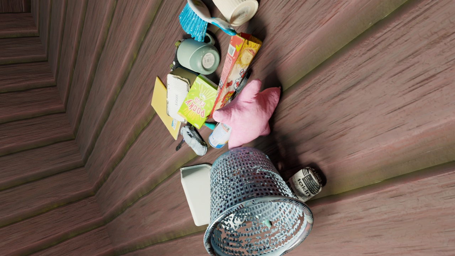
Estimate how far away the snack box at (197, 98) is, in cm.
95.1
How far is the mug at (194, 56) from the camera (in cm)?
91.0
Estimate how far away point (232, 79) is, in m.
0.746
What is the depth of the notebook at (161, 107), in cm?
122.8
